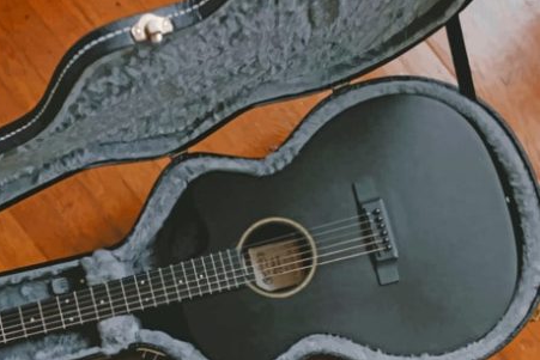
The span of the guitar bridge at pixel x=378, y=231 along its longest direction is fourteen centimetres.
At full length, the acoustic guitar body at pixel x=346, y=274 measures close to forty-nine centimetres.
From the viewpoint of this photo, the guitar bridge at pixel x=378, y=231 is one hundred forty-four centimetres away.
